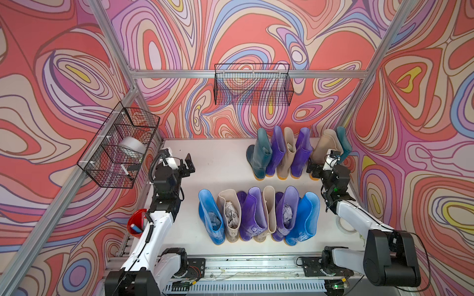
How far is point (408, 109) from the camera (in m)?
0.710
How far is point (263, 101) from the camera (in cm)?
107.2
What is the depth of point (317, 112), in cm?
112.0
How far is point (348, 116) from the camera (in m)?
1.093
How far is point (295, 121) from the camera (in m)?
1.179
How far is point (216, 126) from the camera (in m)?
1.194
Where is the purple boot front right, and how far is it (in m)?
(286, 203), 0.754 m
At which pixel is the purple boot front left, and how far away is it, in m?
(252, 205), 0.690 m
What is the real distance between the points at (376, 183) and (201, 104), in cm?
100.9
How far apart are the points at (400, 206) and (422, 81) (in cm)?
48.8
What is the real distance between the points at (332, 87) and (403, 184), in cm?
57.6
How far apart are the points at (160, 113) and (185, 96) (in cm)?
19.8
